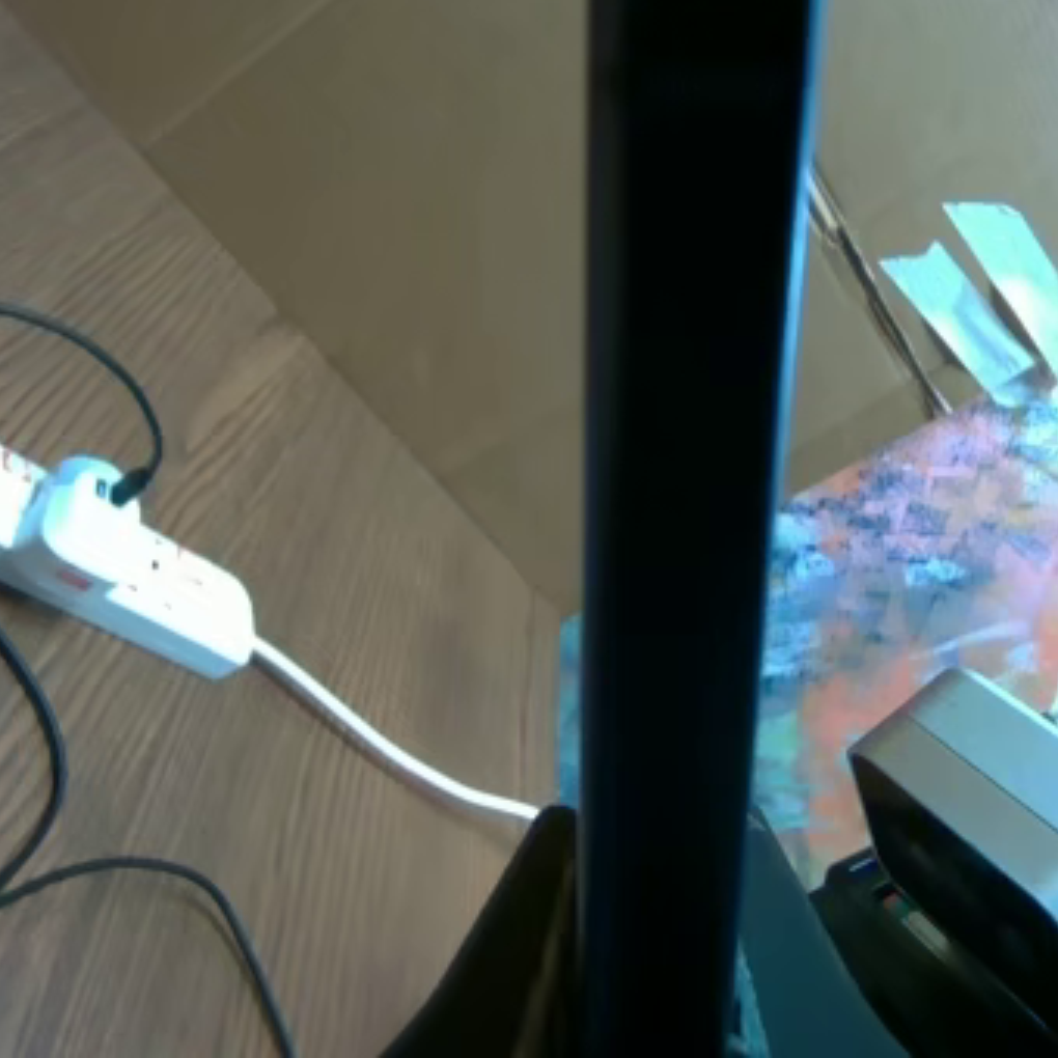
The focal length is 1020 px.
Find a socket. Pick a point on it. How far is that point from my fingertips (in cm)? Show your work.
Where the fingertips would meet: at (602, 858), depth ≈ 9.5 cm
Socket: at (26, 524), depth ≈ 48.2 cm
Forward = object depth − fingertip depth = 48.2 − 9.5 = 38.7 cm
Right of the fingertips ≈ -28.0 cm
Down from the fingertips ≈ -2.2 cm
Total distance = √(forward² + right² + down²) = √(38.7² + (-28.0)² + (-2.2)²) = 47.8 cm
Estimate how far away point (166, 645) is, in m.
0.555
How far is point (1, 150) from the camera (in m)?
0.664
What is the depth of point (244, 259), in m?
0.872
